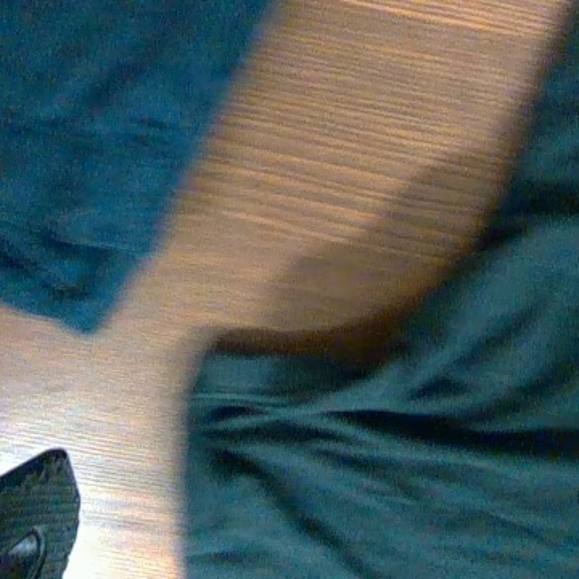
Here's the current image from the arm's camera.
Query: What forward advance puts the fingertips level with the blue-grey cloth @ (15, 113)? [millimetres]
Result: 142 mm
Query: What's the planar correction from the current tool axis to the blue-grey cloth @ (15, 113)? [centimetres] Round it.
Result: Left 12 cm, up 5 cm
